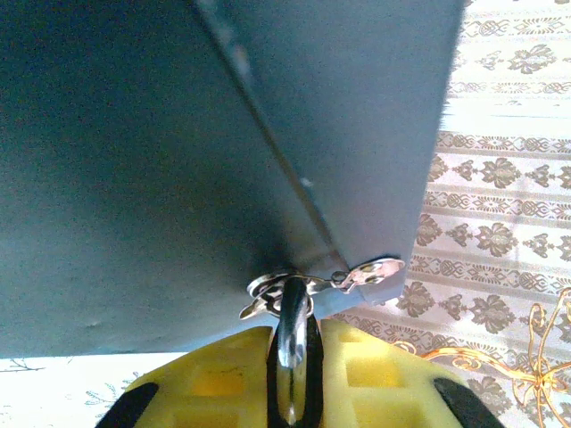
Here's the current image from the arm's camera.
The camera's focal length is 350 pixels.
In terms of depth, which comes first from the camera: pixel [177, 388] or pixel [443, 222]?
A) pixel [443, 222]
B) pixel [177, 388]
B)

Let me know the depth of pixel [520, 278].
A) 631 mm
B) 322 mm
A)

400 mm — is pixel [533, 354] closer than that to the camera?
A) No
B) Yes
A)

